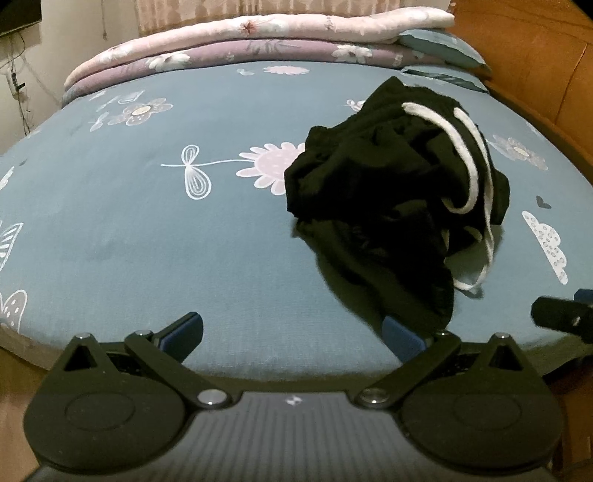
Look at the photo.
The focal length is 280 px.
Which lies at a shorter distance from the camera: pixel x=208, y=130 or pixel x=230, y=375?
pixel x=230, y=375

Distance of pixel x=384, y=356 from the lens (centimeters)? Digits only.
19.5

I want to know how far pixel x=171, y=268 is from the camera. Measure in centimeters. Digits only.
24.4

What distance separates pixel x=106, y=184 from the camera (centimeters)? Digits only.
33.9

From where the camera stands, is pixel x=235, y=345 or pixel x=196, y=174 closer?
pixel x=235, y=345

